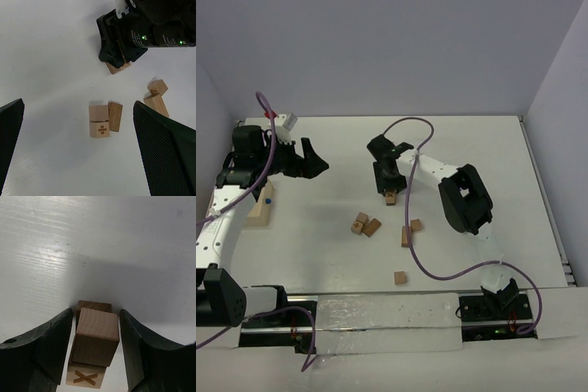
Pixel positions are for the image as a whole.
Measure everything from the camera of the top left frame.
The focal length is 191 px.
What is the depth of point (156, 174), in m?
0.099
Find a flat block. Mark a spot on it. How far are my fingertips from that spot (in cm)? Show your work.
Where the fingertips would meet: at (77, 103), depth ≈ 14.9 cm
Flat block: at (115, 116), depth ≈ 40.6 cm
Forward = object depth - fingertip depth = 40.6 - 14.9 = 25.7 cm
Right of the fingertips ≈ 7.1 cm
Down from the fingertips ≈ 5.9 cm
Straight-line distance = √(forward² + right² + down²) = √(25.7² + 7.1² + 5.9²) = 27.3 cm
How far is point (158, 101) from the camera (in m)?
0.441
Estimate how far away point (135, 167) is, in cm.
42.0
